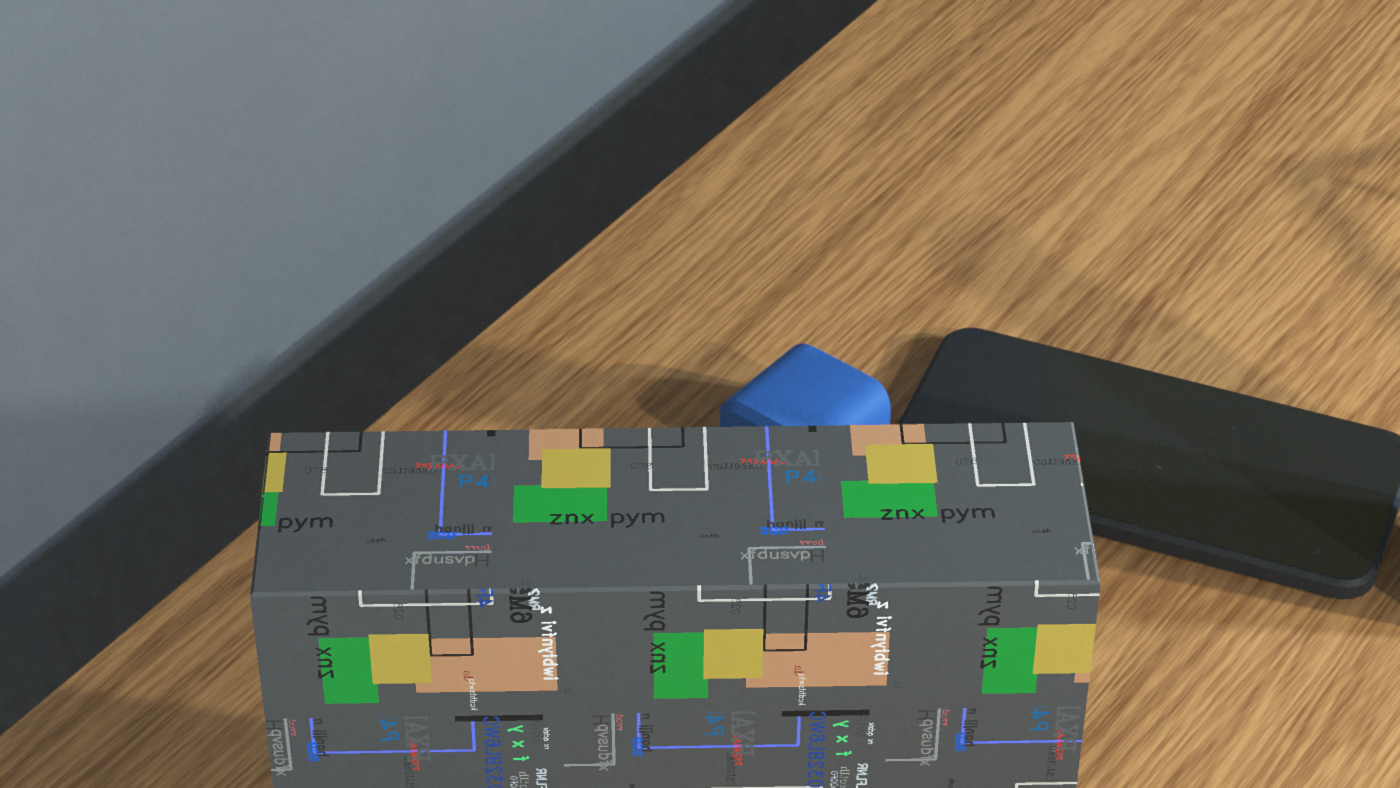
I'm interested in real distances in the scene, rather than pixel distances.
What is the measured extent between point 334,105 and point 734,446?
1.080 feet

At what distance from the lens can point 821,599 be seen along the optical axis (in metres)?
0.764

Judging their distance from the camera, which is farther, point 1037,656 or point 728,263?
point 728,263

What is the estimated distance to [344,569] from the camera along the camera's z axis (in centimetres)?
76.5

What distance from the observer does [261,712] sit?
946mm

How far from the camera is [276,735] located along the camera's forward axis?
0.790 metres

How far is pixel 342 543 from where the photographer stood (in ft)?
2.532

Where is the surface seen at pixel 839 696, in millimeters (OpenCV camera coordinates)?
(34, 73, 786)

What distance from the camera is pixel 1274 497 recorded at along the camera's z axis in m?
1.005

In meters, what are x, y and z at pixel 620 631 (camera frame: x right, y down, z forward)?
(-0.019, 0.056, 0.770)

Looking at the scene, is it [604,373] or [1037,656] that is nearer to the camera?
[1037,656]

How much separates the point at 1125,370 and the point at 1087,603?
29.2 cm

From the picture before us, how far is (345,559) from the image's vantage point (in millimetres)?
768

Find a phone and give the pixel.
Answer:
(1188, 460)

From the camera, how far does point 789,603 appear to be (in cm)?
76.5

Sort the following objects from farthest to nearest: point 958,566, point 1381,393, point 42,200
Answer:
point 1381,393 > point 42,200 > point 958,566

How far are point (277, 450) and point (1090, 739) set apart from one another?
273 mm

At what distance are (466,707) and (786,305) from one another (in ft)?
1.085
